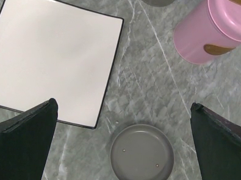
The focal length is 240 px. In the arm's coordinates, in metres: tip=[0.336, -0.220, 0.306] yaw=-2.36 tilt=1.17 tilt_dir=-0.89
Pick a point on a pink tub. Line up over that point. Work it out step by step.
Pink tub: pixel (222, 23)
Spot straight below the gripper: (91, 131)
Gap right in the picture ≈ 0.172 m
Gap up in the picture ≈ 0.153 m
Picture right, in the arm's axes = (cos(yaw), sin(yaw)) = (cos(-2.36), sin(-2.36)) = (-0.710, -0.704)
Picture up, in the arm's axes = (-sin(yaw), cos(yaw)) = (0.704, -0.710)
Move = gap right × picture right + gap up × picture up = 0.172 × (-0.710, -0.704) + 0.153 × (0.704, -0.710) = (-0.014, -0.230) m
Goal = tip + move = (0.336, -0.220) + (-0.014, -0.230) = (0.322, -0.450) m
Distance to move = √((-0.014)² + (-0.230)²) = 0.230 m
Lined up to begin with (within 0.02 m)? 0.230 ≥ 0.02, so no
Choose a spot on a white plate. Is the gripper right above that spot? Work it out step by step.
White plate: pixel (44, 59)
Spot straight below the gripper: (91, 131)
Gap right in the picture ≈ -0.090 m
Gap up in the picture ≈ 0.121 m
Picture right, in the arm's axes = (cos(yaw), sin(yaw)) = (cos(-2.36), sin(-2.36)) = (-0.710, -0.704)
Picture up, in the arm's axes = (-sin(yaw), cos(yaw)) = (0.704, -0.710)
Move = gap right × picture right + gap up × picture up = -0.090 × (-0.710, -0.704) + 0.121 × (0.704, -0.710) = (0.149, -0.023) m
Goal = tip + move = (0.336, -0.220) + (0.149, -0.023) = (0.485, -0.243) m
Distance to move = √(0.149² + (-0.023)²) = 0.151 m
Lined up (within 0.02 m)? 0.151 ≥ 0.02, so no
